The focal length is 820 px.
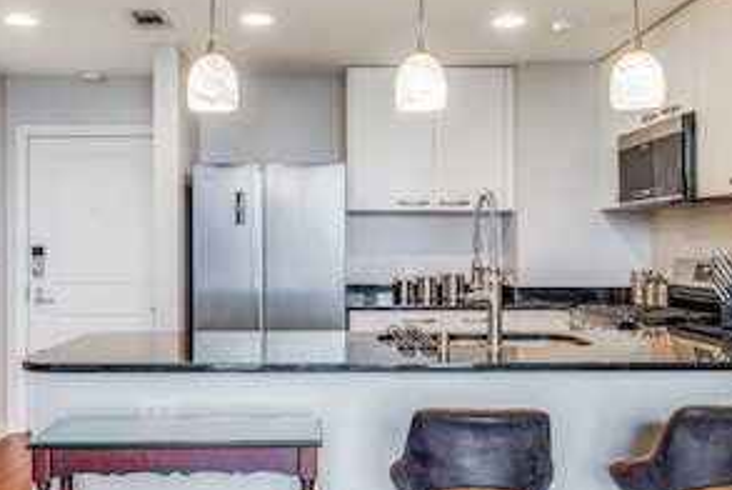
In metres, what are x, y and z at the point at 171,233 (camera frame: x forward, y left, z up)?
(4.50, 1.10, 0.06)

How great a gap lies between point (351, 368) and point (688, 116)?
7.64 feet

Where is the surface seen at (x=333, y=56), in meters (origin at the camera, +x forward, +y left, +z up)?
(4.78, 0.20, 1.10)

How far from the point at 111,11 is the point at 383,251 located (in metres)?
2.35

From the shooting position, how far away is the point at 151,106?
5.24m

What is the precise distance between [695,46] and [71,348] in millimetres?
2994

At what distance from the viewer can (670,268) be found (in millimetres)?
4849

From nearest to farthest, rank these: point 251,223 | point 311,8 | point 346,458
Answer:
point 346,458, point 311,8, point 251,223

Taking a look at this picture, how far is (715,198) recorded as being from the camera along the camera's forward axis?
387cm

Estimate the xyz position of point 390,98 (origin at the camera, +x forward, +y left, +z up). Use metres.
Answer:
(5.02, -0.14, 0.89)

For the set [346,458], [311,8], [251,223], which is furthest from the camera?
[251,223]

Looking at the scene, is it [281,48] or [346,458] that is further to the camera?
[281,48]

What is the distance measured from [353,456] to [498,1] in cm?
225

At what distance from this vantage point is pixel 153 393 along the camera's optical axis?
2509 mm

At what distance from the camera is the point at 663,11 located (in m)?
4.02

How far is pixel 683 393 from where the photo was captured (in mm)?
2616

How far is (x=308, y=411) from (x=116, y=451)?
2.11ft

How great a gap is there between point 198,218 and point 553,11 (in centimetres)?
215

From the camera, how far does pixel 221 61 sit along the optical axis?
102 inches

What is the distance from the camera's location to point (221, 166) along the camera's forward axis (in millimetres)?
4650

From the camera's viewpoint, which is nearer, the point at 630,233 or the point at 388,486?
the point at 388,486

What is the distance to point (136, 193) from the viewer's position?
17.2 ft

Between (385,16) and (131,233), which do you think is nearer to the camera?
(385,16)
